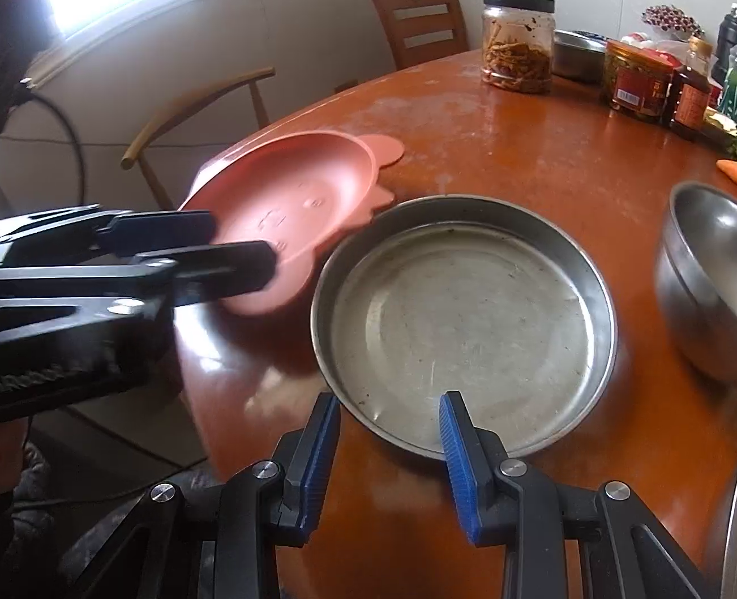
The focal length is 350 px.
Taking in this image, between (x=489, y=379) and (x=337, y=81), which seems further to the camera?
(x=337, y=81)

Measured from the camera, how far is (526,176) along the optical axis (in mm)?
236

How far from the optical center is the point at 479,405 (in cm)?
13.2

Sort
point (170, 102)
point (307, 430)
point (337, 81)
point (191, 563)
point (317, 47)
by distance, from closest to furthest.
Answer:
point (191, 563) < point (307, 430) < point (170, 102) < point (317, 47) < point (337, 81)

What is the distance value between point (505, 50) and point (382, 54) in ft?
3.632

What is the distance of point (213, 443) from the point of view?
0.471ft

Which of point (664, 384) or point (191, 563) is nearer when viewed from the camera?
point (191, 563)

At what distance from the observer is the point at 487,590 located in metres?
0.090

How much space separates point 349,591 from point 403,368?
0.098m

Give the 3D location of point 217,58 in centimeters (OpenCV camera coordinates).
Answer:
(-44.5, -69.0, 75.5)

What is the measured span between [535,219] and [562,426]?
0.105 meters

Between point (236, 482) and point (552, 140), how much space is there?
346 mm

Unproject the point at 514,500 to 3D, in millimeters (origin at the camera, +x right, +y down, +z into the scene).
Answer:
(33, 47, 66)

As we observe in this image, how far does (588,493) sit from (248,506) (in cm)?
8.1

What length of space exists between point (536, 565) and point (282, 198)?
24.5 cm

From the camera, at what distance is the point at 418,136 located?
0.958 feet

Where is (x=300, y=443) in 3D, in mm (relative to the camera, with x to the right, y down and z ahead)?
(-19, 39, 90)

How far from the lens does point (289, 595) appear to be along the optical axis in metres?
0.098

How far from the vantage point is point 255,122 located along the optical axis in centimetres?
94.8

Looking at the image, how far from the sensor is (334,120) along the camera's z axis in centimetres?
34.1

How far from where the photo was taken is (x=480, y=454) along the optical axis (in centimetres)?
8.2

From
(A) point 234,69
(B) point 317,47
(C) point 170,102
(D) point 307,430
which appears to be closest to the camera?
(D) point 307,430

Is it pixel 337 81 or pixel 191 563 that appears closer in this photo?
pixel 191 563
